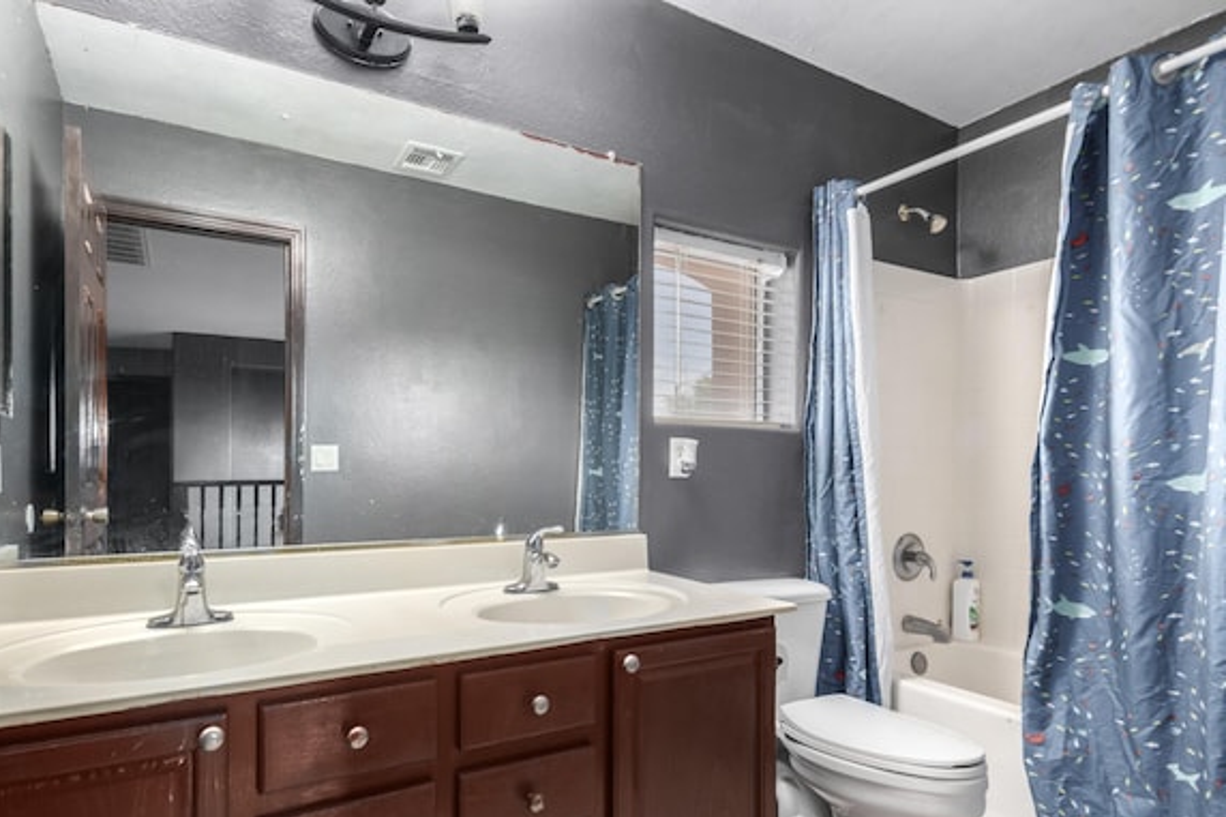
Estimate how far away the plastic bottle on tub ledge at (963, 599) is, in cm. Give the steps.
Endpoints: (966, 558), (964, 642)
Actual size ≈ 31.5 cm
Apparent size = √((966 − 964)² + (642 − 558)²) = 84 px
Focal length ≈ 670 px
Distance = focal length × actual size ÷ apparent size = 670 × 31.5 ÷ 84 = 251.2 cm
